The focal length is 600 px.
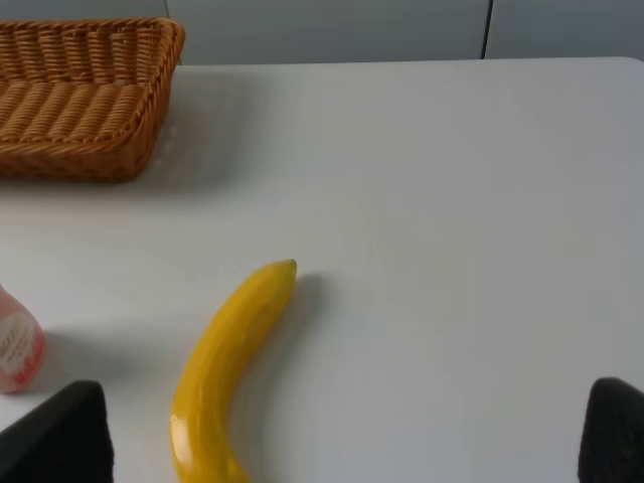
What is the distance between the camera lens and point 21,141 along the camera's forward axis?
0.489m

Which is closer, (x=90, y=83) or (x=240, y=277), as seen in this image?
(x=240, y=277)

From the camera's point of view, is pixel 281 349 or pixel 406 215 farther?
pixel 406 215

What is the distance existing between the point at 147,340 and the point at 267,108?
0.277 meters

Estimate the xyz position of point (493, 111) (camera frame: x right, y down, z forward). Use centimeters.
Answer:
(16.6, -12.8, 58.2)

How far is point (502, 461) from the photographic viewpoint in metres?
0.361

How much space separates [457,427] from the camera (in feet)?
1.235

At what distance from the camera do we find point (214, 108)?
61.1 centimetres

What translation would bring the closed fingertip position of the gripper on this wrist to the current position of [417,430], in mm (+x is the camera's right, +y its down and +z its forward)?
(55, 83, 257)

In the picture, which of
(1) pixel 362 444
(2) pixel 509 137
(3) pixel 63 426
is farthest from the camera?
(2) pixel 509 137

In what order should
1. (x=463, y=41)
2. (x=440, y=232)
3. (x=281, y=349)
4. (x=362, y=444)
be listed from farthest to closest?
(x=463, y=41)
(x=440, y=232)
(x=281, y=349)
(x=362, y=444)

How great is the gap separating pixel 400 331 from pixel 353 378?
5.0 cm

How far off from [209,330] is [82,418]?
0.957ft

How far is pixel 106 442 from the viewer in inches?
4.69

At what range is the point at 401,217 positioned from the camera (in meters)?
0.497

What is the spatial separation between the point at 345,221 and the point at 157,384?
19.4 cm

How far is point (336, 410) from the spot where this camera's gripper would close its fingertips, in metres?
0.279

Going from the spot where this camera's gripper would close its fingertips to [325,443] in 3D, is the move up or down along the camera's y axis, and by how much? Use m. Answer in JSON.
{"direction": "down", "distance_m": 0.091}

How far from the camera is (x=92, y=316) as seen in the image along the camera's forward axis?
1.471 feet

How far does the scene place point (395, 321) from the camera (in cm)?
43.0

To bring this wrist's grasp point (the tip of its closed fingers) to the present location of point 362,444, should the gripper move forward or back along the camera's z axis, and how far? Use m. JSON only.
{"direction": "forward", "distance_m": 0.253}

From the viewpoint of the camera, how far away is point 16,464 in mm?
88

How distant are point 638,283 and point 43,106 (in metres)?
0.543

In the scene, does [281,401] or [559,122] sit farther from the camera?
[559,122]

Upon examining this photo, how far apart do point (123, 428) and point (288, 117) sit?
1.087 feet

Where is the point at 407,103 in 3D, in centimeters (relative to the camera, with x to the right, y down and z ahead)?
(8.6, -14.0, 59.9)

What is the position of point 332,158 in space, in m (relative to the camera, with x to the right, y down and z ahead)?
(0.012, -0.079, 0.551)
